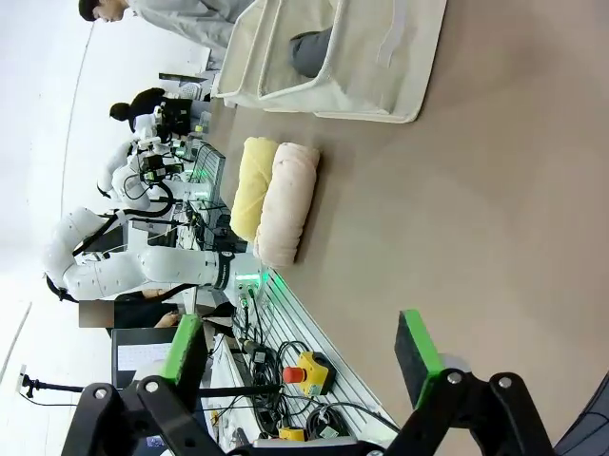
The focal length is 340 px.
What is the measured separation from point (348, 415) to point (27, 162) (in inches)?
191.69

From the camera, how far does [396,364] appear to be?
1.213 feet

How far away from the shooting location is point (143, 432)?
0.086 meters

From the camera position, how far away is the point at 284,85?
0.562 meters

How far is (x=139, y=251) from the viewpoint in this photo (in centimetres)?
96.9

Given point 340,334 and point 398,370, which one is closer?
point 398,370

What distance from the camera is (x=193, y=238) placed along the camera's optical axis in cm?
239.7

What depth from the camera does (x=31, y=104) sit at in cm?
323.2

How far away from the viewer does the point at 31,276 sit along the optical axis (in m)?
3.590

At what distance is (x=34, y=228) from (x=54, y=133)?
131.8 centimetres

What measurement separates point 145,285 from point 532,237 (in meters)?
1.005

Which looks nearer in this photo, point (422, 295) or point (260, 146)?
point (422, 295)

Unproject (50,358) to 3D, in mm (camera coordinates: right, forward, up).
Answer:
(-2717, 2804, -1325)

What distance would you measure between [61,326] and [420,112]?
440.4cm

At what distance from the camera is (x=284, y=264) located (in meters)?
0.594

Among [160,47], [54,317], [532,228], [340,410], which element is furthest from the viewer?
[160,47]

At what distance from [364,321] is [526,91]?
32.8 cm

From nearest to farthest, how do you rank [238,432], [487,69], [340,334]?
1. [487,69]
2. [340,334]
3. [238,432]

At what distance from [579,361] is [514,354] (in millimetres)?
63

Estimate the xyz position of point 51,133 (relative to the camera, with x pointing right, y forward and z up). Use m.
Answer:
(-3.290, 3.491, 1.318)

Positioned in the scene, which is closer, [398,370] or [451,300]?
[451,300]

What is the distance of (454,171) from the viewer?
1.075 ft

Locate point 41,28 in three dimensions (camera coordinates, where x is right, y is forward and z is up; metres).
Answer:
(-3.370, 2.859, 2.645)
